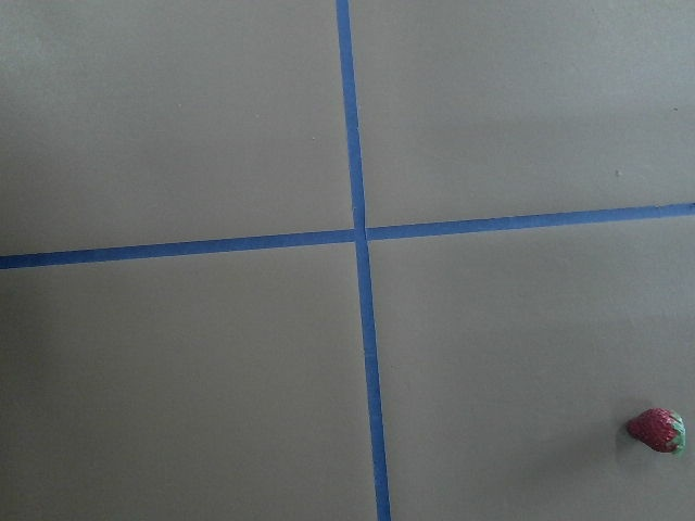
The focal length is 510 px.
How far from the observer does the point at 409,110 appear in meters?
0.398

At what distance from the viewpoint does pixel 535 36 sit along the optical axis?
15.87 inches

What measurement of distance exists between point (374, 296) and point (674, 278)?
0.235 m

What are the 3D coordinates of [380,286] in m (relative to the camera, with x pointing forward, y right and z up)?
(0.389, 0.025, -0.017)

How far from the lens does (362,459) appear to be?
1.251 feet

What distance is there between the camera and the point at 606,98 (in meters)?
0.401

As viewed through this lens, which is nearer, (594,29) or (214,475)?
(214,475)

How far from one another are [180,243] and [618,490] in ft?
1.259

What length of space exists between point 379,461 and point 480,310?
0.138 metres

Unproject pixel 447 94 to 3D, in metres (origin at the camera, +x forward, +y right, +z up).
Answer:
(0.399, 0.079, 0.133)

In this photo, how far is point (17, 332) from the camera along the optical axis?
0.383 metres

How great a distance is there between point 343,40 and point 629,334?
0.320 m

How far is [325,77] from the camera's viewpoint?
0.398 m

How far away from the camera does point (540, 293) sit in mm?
391

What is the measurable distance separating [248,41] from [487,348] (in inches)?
11.97

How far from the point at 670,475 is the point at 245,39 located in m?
0.472

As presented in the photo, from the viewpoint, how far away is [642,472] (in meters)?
0.384

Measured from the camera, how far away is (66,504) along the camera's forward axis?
376 millimetres

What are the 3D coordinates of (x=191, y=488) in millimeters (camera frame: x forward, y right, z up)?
(378, -117, -169)
